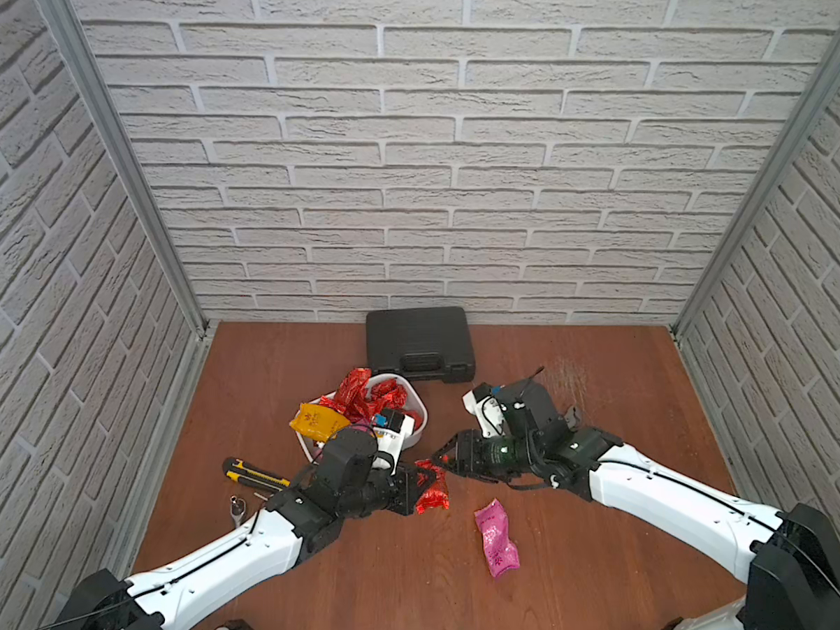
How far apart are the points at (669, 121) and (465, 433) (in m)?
0.668
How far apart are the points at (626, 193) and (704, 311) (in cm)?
37.7
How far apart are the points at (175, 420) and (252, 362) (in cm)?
20.4
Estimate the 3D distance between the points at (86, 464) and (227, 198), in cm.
55.7
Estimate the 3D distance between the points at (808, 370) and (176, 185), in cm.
120.8
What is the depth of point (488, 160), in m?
0.950
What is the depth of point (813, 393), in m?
0.857
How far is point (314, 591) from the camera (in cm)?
84.2
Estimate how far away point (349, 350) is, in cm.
117.9
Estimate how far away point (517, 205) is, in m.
1.025
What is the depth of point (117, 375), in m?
0.931
